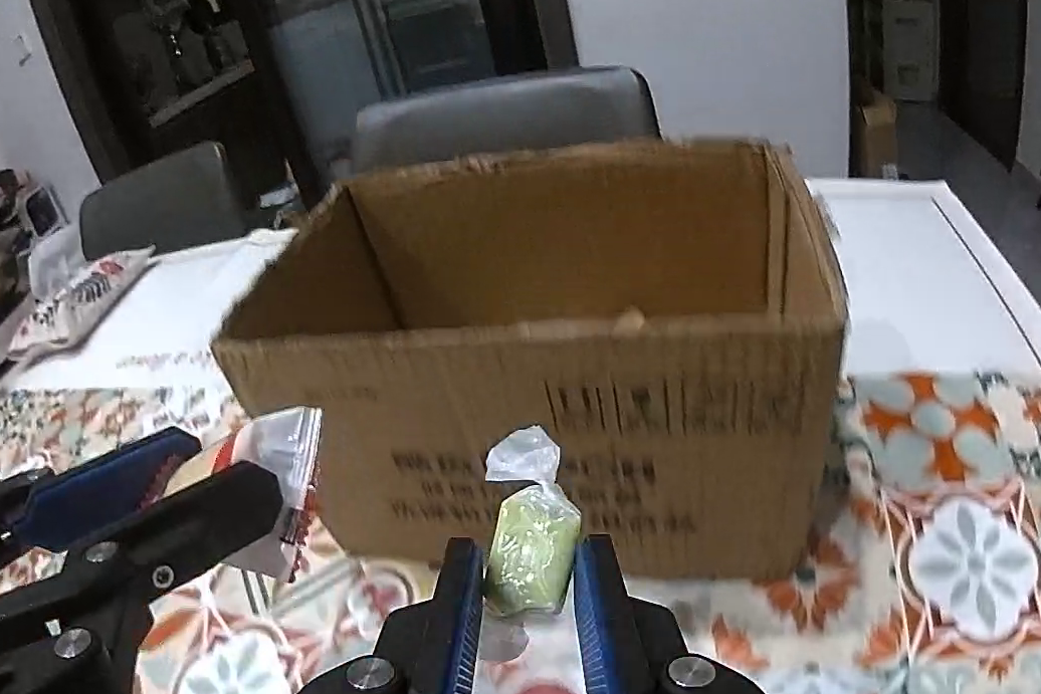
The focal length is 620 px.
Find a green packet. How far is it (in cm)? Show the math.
Pixel: (526, 568)
Edge pixels: (497, 520), (581, 522)
Size in pixels = sqrt((581 - 497)^2 + (522 - 520)^2) = 84 px
Real size: about 1.7 cm
Depth = focal length * real size / size in pixels = 620 * 1.7 / 84 = 12.5 cm
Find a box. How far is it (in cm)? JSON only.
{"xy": [648, 301], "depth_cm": 33.5}
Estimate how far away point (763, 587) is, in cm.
25.9
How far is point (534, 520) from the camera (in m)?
0.120
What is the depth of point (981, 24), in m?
1.902
